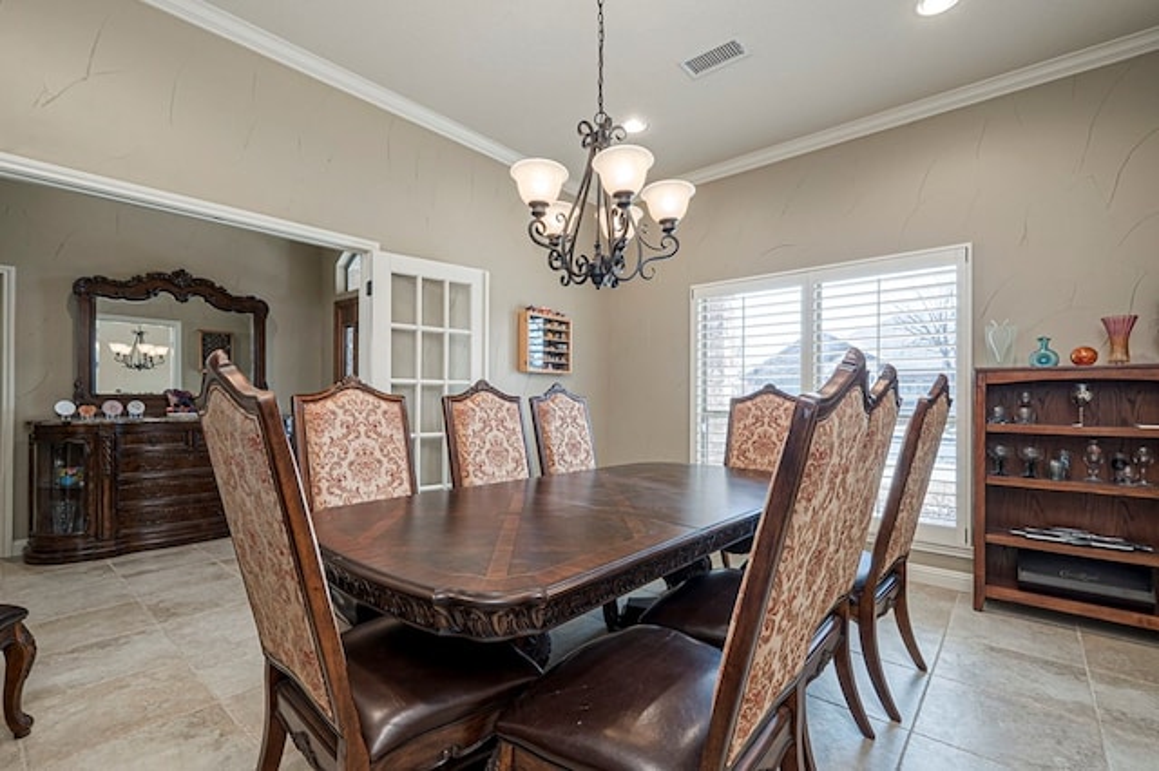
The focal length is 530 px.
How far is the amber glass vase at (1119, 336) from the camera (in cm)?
259.8
